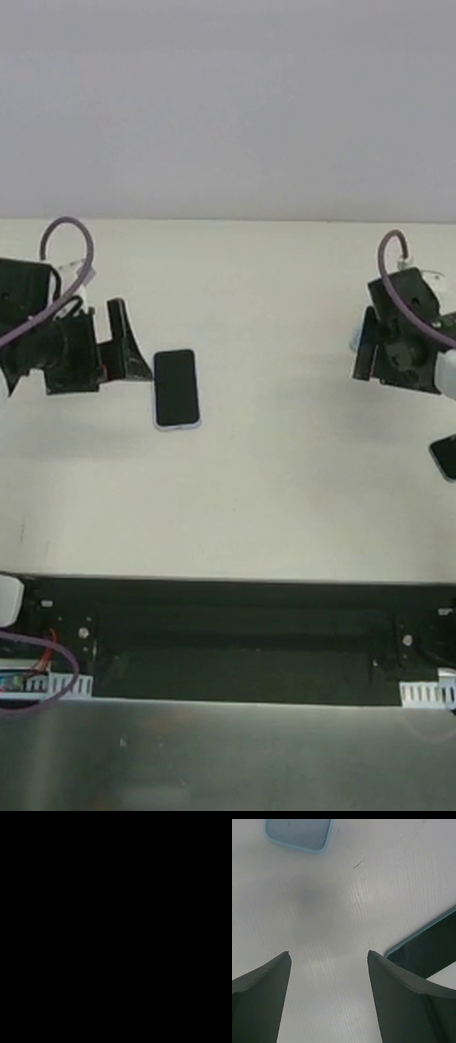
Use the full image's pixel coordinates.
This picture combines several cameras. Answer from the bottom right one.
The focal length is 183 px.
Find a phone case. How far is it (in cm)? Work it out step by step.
Pixel: (299, 833)
Edge pixels: (267, 836), (329, 836)
Apparent span = 329 - 267 = 62 px
Physical span ≈ 7.5 cm
Depth = focal length · physical span / apparent span = 183 · 7.5 / 62 = 22.1 cm
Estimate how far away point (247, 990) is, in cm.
7.4
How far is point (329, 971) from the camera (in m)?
0.27
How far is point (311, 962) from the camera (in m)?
0.27
